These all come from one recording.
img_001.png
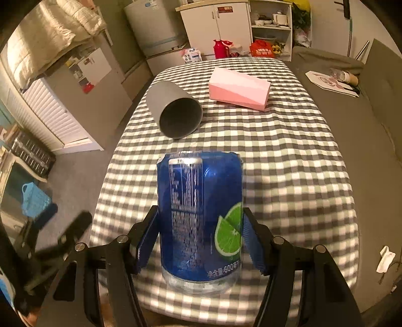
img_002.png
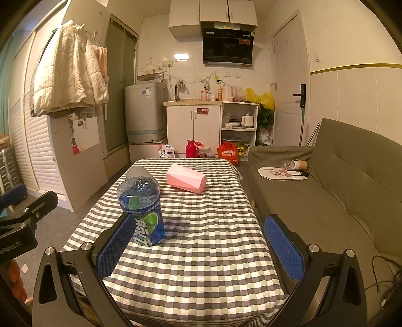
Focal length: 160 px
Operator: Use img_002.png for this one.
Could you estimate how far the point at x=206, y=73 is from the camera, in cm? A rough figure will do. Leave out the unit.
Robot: 201
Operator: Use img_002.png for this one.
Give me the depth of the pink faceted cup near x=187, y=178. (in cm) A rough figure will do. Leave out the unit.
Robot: 40
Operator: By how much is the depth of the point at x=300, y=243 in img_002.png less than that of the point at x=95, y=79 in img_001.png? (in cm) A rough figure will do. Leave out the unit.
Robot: 82
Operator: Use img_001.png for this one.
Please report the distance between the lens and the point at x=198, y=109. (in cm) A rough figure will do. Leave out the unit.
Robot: 23
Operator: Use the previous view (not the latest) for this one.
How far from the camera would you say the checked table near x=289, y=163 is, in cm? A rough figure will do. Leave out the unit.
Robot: 18
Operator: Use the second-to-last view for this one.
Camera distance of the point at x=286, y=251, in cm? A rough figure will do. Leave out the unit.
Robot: 6
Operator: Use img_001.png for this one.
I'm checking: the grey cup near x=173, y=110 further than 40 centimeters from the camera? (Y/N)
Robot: N.
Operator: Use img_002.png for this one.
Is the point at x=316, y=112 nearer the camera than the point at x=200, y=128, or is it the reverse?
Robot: point at x=316, y=112
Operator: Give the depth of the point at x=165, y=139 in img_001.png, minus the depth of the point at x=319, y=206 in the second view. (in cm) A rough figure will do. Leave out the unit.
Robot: -37
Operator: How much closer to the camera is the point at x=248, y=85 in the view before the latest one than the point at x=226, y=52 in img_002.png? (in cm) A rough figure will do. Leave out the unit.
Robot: 153
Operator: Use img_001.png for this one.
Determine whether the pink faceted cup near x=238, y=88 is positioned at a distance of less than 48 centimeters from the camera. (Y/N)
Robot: Y.
